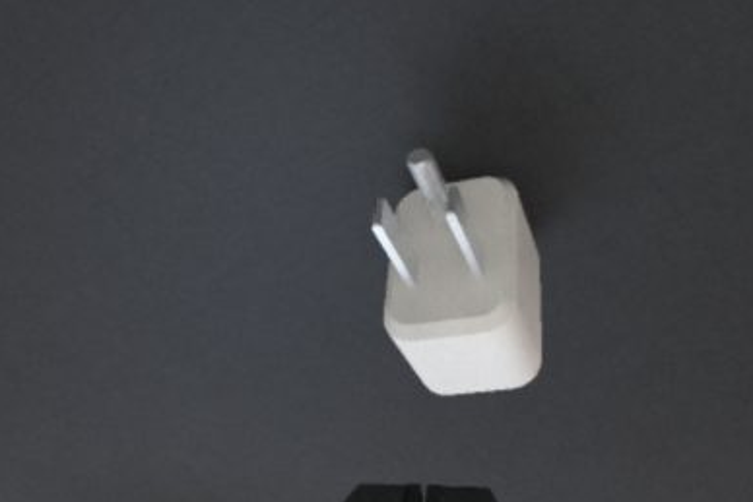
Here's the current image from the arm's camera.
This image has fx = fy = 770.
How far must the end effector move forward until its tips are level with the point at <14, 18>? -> 2 inches
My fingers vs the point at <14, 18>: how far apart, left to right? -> 3 inches left
